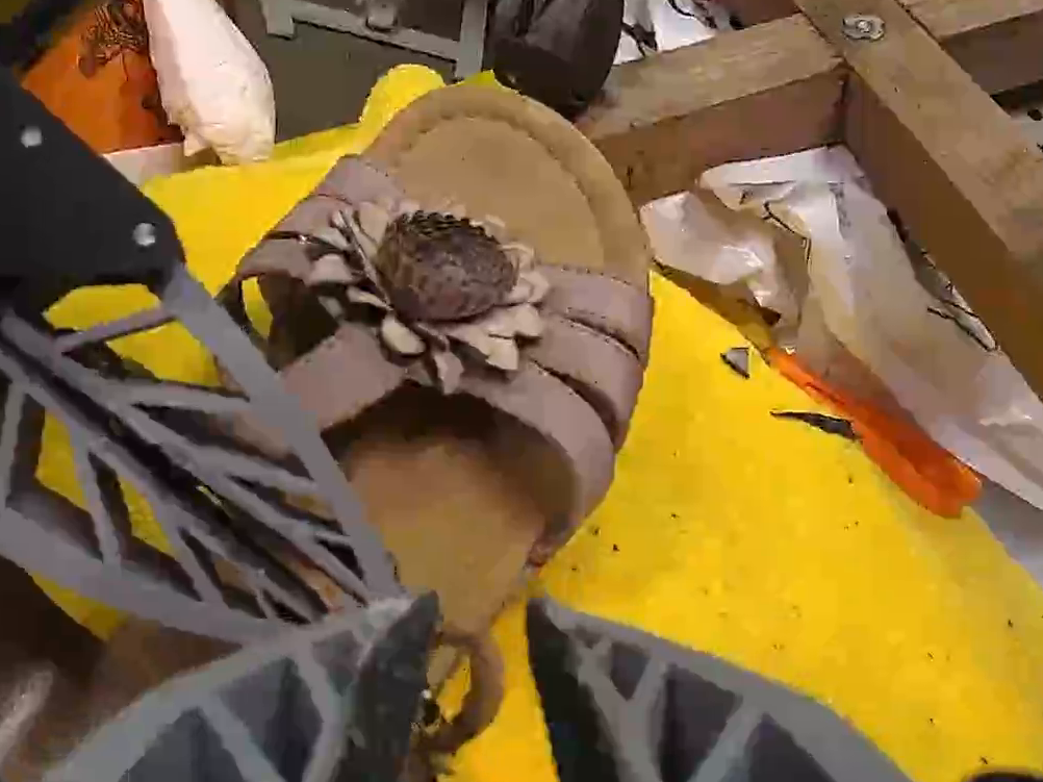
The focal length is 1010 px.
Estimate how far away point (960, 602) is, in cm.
31.6
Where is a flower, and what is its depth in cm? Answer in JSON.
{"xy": [453, 295], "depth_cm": 22.0}
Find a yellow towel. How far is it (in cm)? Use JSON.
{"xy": [748, 538], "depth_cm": 29.5}
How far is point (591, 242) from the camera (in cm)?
26.5
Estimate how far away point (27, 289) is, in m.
0.125
